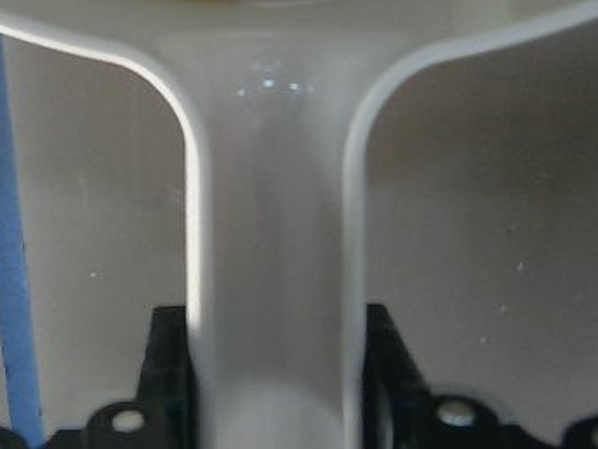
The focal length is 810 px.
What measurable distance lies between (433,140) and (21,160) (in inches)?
4.27

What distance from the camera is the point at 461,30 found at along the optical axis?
14.0cm

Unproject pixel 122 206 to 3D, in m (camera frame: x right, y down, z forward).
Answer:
(-0.047, -0.005, 0.216)

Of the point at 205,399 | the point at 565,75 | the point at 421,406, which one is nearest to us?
the point at 421,406

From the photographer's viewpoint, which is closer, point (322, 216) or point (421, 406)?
point (421, 406)

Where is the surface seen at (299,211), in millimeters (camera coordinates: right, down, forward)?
(0, -2, 140)

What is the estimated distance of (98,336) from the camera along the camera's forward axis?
0.23 meters

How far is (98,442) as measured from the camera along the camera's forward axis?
106 millimetres

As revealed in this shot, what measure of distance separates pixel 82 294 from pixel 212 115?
0.11 metres

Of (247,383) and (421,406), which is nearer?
(421,406)

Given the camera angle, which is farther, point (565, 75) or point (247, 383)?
point (565, 75)

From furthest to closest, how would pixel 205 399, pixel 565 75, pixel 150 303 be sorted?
pixel 150 303 > pixel 565 75 > pixel 205 399

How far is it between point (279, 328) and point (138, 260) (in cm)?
9.1

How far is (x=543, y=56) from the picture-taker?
0.20 metres

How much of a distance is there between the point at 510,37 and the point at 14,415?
0.589 ft

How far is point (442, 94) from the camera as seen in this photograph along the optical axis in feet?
0.68

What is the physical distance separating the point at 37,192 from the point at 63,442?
0.11 meters

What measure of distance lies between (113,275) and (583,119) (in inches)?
5.08

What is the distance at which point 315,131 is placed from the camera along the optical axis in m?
0.14

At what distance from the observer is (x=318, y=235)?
14.1 cm

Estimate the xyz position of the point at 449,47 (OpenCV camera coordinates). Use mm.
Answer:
(25, -29, 135)

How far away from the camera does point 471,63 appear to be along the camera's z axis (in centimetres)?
20.5

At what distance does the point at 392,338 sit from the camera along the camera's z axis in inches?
5.62
